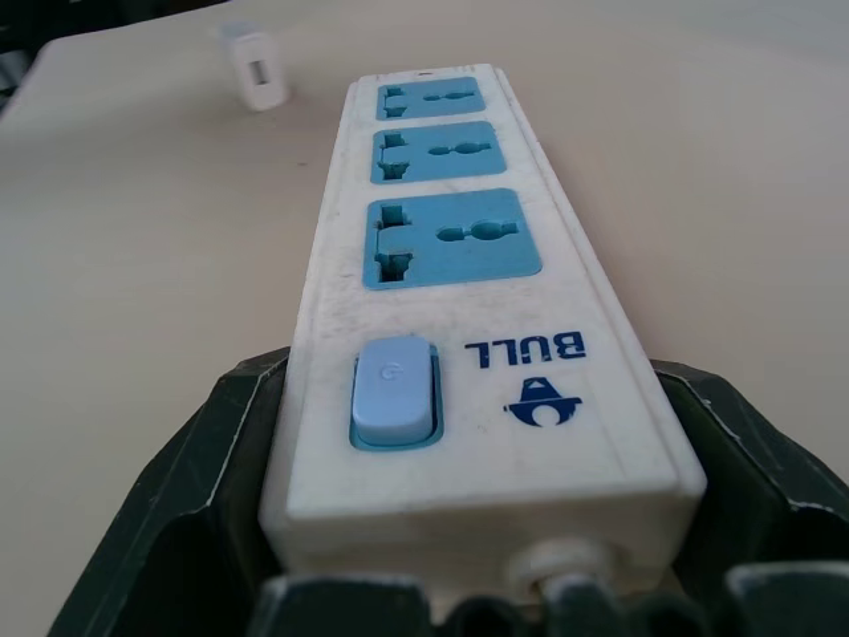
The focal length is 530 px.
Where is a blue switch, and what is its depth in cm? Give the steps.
Pixel: (393, 381)
Opposite edges: (355, 392), (433, 390)
Size in pixels = √((433 - 355)² + (392 - 390)²) = 78 px
Physical size ≈ 1.0 cm
Distance from the camera = focal length · physical size / size in pixels = 530 · 1.0 / 78 = 6.8 cm
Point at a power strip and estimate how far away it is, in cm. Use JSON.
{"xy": [499, 450], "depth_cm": 6.6}
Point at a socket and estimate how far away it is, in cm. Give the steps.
Pixel: (438, 239)
Opposite edges: (364, 247), (528, 230)
Size in pixels = √((528 - 364)² + (247 - 230)²) = 165 px
Physical size ≈ 3.2 cm
Distance from the camera = focal length · physical size / size in pixels = 530 · 3.2 / 165 = 10.3 cm
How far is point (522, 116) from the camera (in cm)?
15.0
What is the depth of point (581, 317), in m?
0.081
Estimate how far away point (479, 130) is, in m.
0.141
